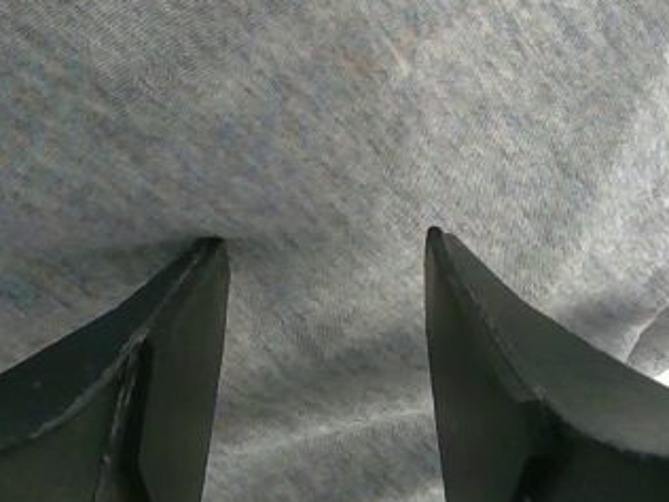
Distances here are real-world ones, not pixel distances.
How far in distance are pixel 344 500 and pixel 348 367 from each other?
45 millimetres

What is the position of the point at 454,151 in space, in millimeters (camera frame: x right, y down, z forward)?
(23, -19, 160)

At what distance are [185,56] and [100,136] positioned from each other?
0.72 inches

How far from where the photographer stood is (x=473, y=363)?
101mm

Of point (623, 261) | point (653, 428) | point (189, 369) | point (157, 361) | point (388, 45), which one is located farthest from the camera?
point (623, 261)

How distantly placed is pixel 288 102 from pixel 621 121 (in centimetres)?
7.8

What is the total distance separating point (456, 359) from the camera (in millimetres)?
114

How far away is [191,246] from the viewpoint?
14.5 centimetres

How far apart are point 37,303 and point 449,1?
87 millimetres

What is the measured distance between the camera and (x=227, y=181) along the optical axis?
5.62 inches

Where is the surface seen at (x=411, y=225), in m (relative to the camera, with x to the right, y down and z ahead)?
(0.015, -0.005, 0.167)

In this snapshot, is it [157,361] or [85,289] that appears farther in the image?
[85,289]

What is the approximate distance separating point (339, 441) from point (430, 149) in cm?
7.7

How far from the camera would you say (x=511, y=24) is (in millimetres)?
148

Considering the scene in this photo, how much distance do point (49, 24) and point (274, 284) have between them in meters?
0.067

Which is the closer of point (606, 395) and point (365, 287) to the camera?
point (606, 395)

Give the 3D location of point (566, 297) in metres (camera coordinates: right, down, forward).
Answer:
(0.057, 0.011, 0.206)

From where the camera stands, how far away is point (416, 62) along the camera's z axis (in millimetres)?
145

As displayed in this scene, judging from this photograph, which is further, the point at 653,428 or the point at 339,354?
the point at 339,354

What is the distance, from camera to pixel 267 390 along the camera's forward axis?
0.176 metres

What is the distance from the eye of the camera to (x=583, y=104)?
168 mm

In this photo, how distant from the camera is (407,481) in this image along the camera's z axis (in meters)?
0.217

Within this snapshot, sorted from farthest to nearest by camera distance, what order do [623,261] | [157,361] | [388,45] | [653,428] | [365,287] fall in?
[623,261] > [365,287] > [388,45] > [157,361] > [653,428]
